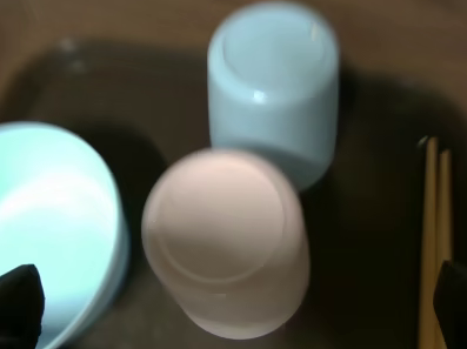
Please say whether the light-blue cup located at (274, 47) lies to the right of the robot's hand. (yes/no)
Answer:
Yes.
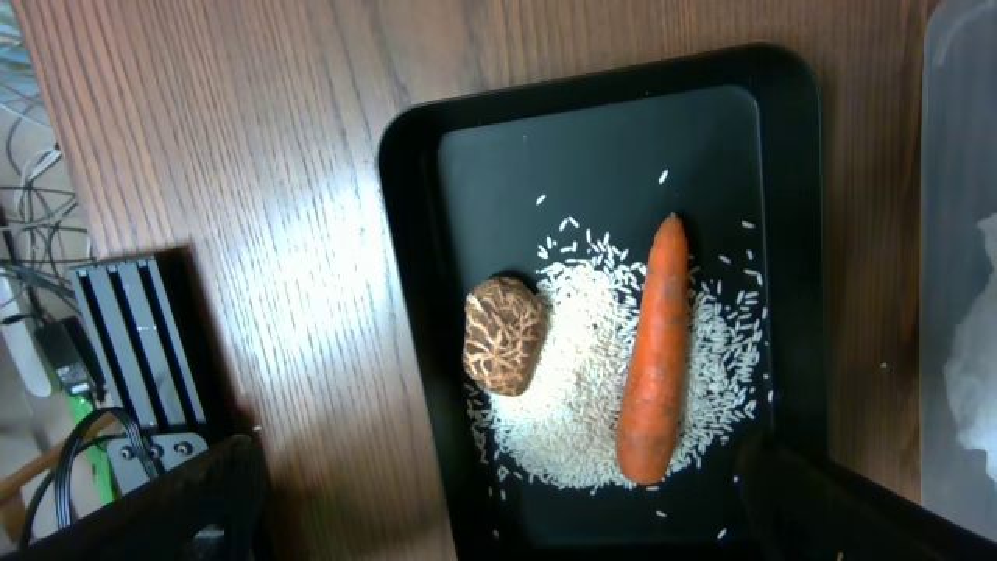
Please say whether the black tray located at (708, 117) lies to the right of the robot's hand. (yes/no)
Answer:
Yes.
